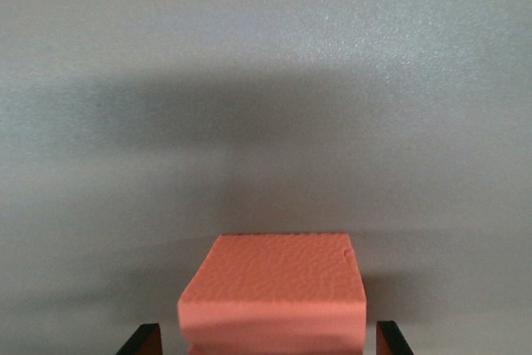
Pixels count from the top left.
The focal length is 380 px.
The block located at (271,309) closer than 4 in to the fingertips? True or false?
true
